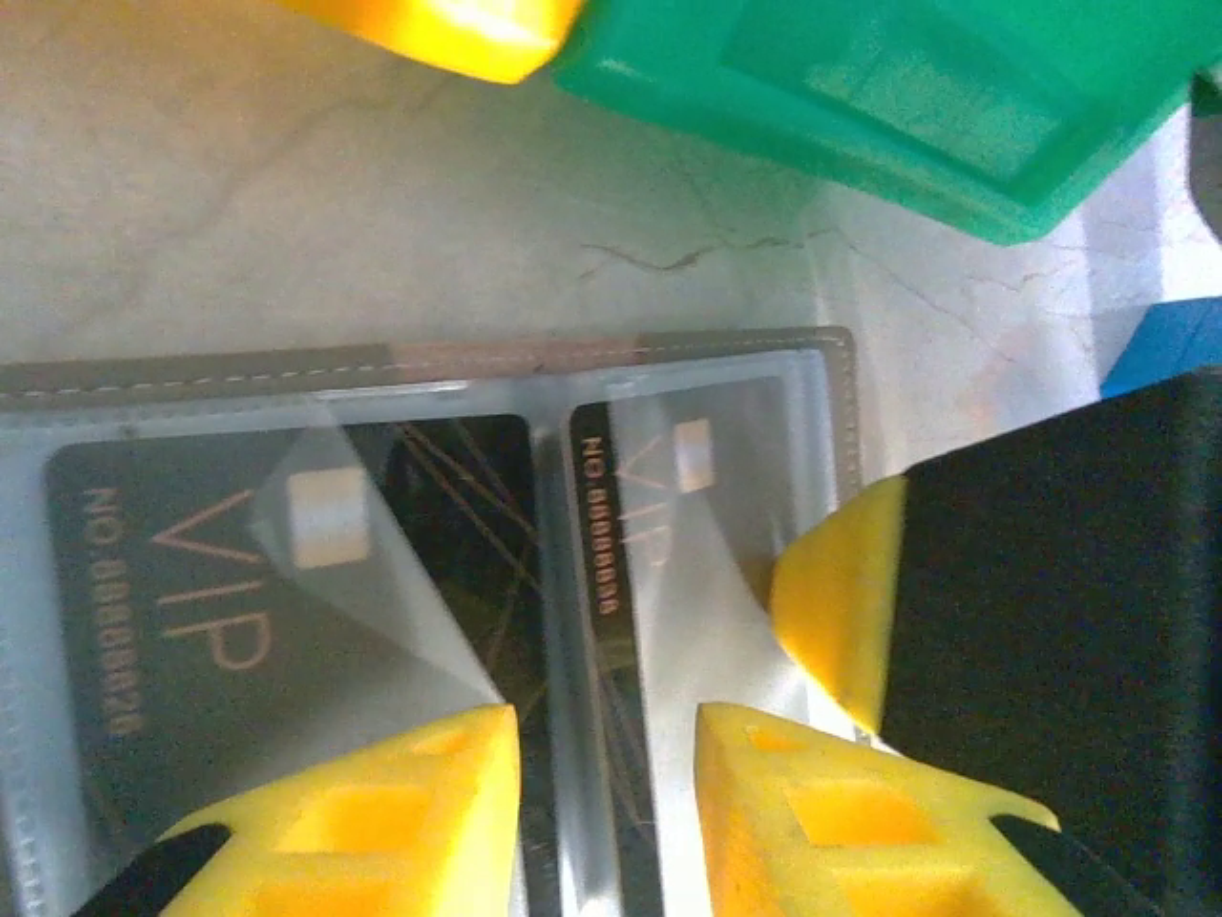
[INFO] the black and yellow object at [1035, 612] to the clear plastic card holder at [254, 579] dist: 89 millimeters.
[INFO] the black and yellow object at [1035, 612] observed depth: 87 millimeters.
